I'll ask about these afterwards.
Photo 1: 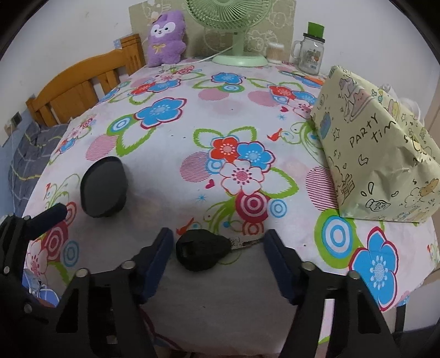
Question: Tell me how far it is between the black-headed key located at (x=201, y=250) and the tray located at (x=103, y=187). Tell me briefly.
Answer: Looks like 0.109 meters.

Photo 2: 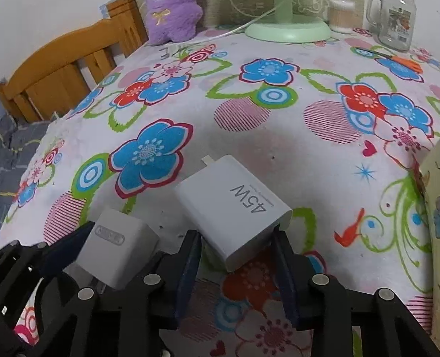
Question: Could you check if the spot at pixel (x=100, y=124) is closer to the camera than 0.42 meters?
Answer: Yes.

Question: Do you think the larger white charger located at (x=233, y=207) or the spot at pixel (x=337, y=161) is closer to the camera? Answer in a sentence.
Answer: The larger white charger located at (x=233, y=207) is closer.

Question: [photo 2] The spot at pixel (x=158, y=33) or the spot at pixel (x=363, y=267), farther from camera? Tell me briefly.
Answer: the spot at pixel (x=158, y=33)

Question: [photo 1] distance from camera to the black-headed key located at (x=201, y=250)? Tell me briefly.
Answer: Looks like 0.109 meters.

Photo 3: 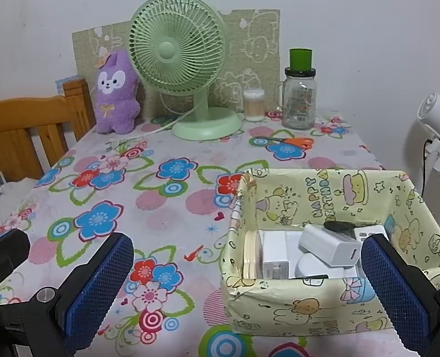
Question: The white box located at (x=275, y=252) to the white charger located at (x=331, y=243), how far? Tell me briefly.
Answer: 0.057 meters or so.

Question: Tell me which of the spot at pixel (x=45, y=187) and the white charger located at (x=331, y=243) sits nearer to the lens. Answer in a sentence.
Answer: The white charger located at (x=331, y=243) is closer to the camera.

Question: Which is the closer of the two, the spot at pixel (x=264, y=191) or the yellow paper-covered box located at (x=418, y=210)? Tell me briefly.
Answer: Closer: the yellow paper-covered box located at (x=418, y=210)

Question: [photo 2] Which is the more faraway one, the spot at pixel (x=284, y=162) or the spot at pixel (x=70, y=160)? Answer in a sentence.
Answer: The spot at pixel (x=70, y=160) sits farther back.

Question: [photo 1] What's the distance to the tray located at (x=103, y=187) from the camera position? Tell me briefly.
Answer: Maybe 0.133 meters.

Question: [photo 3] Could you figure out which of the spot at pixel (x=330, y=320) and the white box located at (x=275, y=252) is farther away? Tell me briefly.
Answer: Probably the white box located at (x=275, y=252).

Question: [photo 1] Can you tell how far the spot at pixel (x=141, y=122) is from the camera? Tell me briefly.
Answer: 0.217 meters from the camera.

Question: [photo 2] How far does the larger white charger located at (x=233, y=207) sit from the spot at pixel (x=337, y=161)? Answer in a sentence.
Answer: I get 0.094 meters.

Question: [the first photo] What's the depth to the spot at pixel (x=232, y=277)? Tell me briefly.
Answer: Depth: 0.106 meters.

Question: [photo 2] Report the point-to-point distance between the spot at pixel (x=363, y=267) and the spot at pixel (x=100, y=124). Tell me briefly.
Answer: 0.308 meters or so.

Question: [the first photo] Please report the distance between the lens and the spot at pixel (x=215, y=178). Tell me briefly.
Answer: Depth: 0.156 meters.

